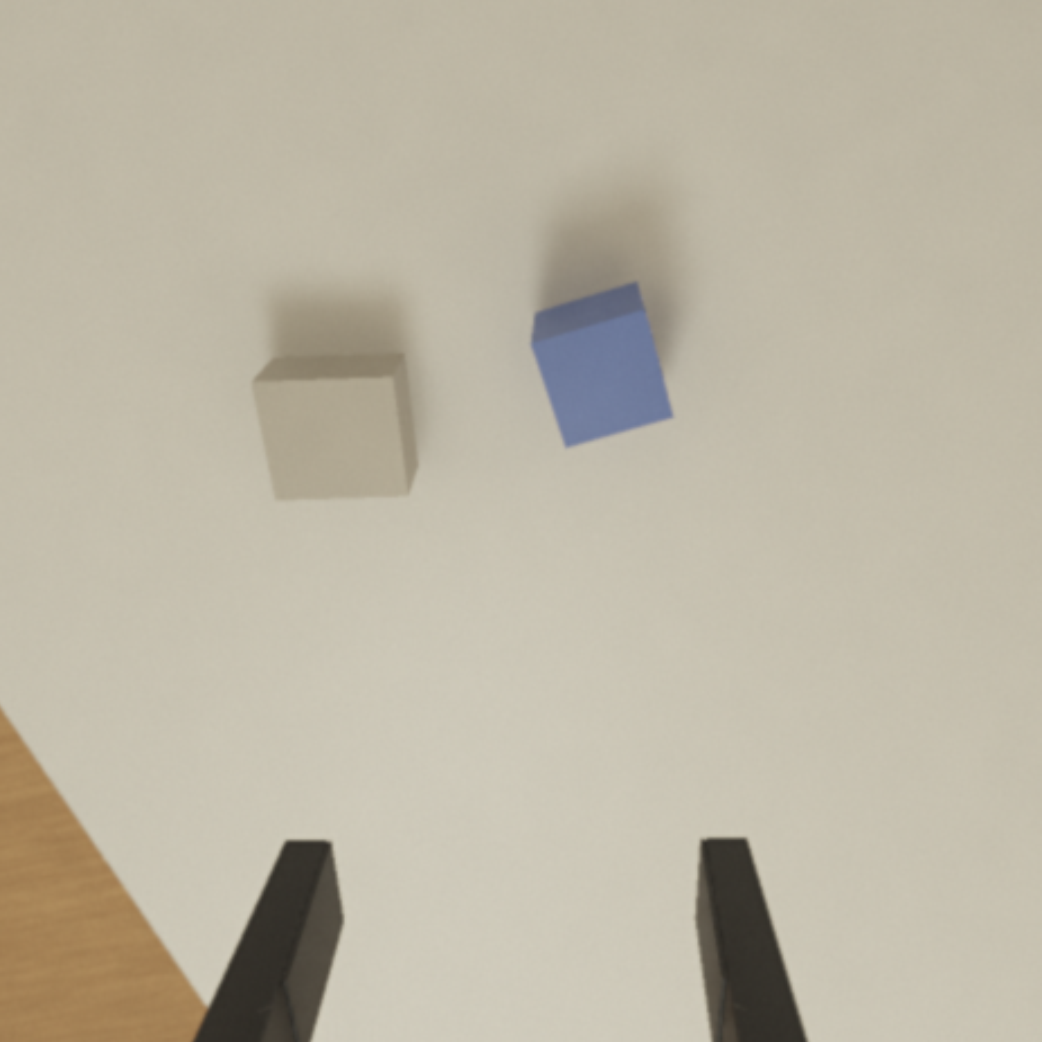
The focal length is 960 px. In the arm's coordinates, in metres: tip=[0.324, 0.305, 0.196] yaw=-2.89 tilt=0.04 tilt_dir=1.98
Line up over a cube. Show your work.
Cube: pixel (599, 365)
Going straight down, the gripper lands at: (550, 379)
Offset right in the picture ≈ 0.018 m
Offset up in the picture ≈ 0.006 m
Picture right, in the arm's axes = (cos(yaw), sin(yaw)) = (cos(-2.89), sin(-2.89)) = (-0.969, -0.249)
Picture up, in the arm's axes = (-sin(yaw), cos(yaw)) = (0.249, -0.969)
Move = offset right × picture right + offset up × picture up = 0.018 × (-0.969, -0.249) + 0.006 × (0.249, -0.969) = (-0.016, -0.010) m
New position = tip + move = (0.324, 0.305) + (-0.016, -0.010) = (0.308, 0.295) m
Distance to move = √((-0.016)² + (-0.010)²) = 0.019 m
Lined up to begin with (within 0.02 m)? 0.019 < 0.02, so yes
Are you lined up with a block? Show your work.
Block: pixel (336, 426)
Going straight down, the gripper lands at: (550, 379)
Offset right in the picture ≈ -0.081 m
Offset up in the picture ≈ -0.023 m
Picture right, in the arm's axes = (cos(yaw), sin(yaw)) = (cos(-2.89), sin(-2.89)) = (-0.969, -0.249)
Picture up, in the arm's axes = (-sin(yaw), cos(yaw)) = (0.249, -0.969)
Move = offset right × picture right + offset up × picture up = -0.081 × (-0.969, -0.249) + (-0.023) × (0.249, -0.969) = (0.073, 0.042) m
New position = tip + move = (0.324, 0.305) + (0.073, 0.042) = (0.397, 0.347) m
Distance to move = √(0.073² + 0.042²) = 0.084 m
Lined up (within 0.02 m)? 0.084 ≥ 0.02, so no
